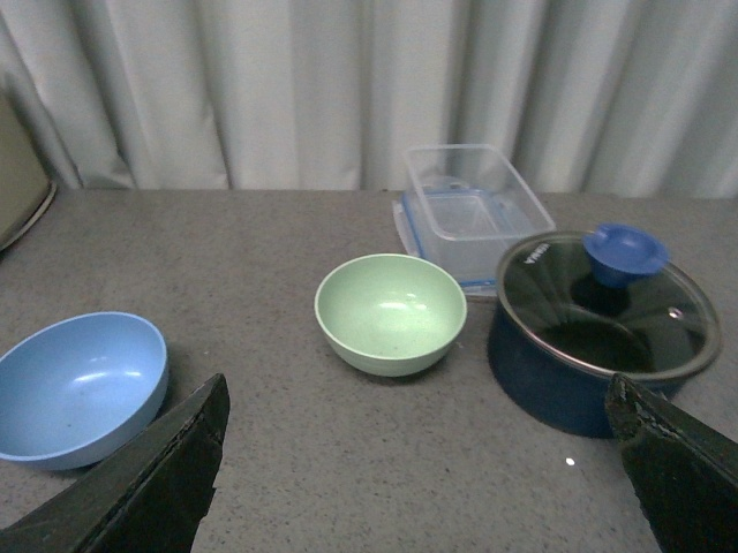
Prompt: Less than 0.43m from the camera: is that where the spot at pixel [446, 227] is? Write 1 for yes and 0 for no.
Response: 0

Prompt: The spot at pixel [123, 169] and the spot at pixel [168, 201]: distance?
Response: roughly 0.092m

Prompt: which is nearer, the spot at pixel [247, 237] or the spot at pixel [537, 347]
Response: the spot at pixel [537, 347]

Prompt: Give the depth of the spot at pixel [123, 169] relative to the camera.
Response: roughly 0.661m

